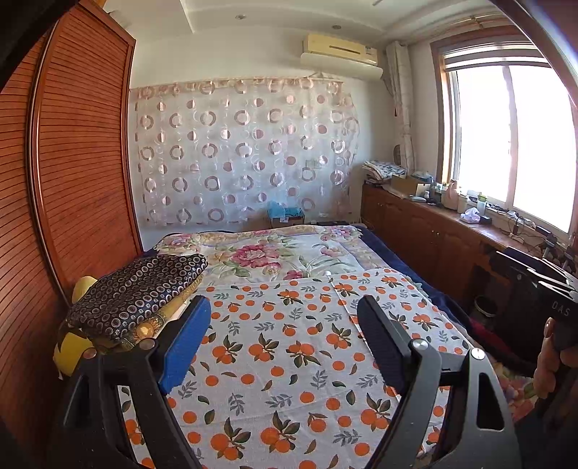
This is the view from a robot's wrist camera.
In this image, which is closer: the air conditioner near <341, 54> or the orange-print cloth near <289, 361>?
orange-print cloth

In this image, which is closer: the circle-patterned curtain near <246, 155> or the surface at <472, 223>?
surface at <472, 223>

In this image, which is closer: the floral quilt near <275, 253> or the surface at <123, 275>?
surface at <123, 275>

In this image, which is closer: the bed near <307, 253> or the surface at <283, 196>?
bed near <307, 253>

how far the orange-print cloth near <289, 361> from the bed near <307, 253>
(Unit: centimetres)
94.3

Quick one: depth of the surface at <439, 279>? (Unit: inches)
51.2

